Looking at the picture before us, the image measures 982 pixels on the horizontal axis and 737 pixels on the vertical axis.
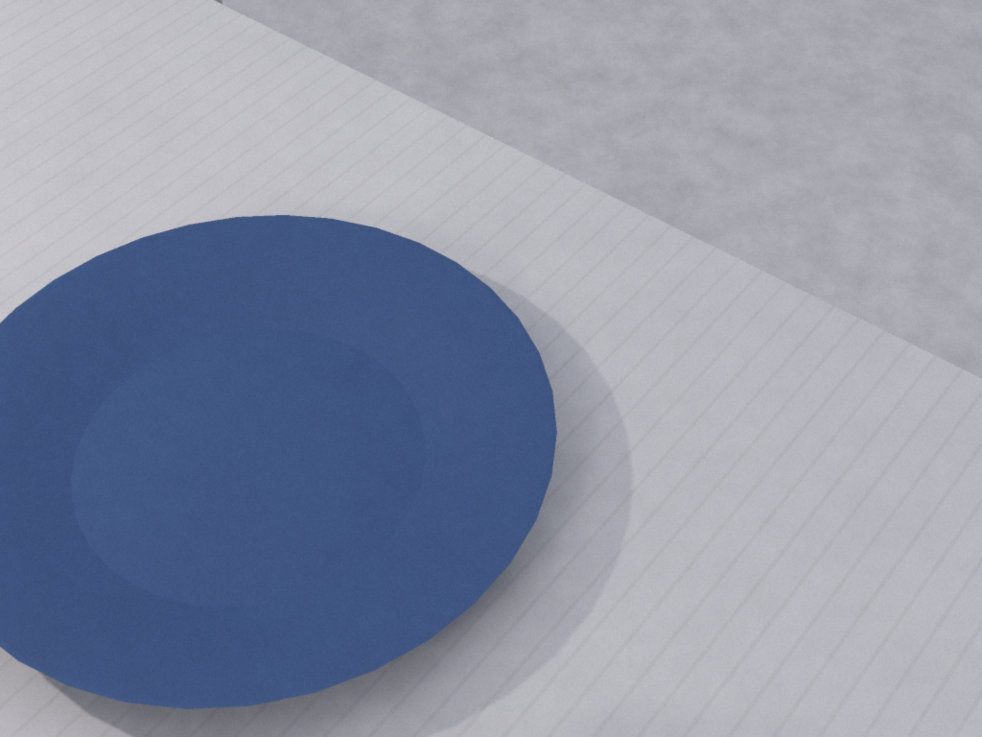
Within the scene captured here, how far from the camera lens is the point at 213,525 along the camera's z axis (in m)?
0.569

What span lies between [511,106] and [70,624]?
1.811 m

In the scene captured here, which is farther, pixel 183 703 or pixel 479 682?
pixel 479 682

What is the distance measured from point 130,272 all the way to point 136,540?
139mm

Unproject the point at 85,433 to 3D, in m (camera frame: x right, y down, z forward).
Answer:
(-0.171, 0.027, 0.602)

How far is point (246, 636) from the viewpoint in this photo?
52.9cm

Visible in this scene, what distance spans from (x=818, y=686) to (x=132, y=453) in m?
0.290

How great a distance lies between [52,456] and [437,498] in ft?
0.532

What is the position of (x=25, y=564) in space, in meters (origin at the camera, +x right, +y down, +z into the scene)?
(-0.179, 0.075, 0.547)

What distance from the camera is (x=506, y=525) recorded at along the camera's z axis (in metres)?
0.547

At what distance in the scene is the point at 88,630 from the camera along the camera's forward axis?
1.724 feet

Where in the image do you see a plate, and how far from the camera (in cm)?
(259, 460), 59.1 cm

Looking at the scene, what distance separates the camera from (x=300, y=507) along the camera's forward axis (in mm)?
575

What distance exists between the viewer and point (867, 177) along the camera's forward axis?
213.1 cm

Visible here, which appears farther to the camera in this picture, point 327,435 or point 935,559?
point 327,435

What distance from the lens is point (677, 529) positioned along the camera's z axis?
0.570 m

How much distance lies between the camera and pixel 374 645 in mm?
512

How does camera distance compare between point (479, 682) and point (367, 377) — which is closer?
point (479, 682)
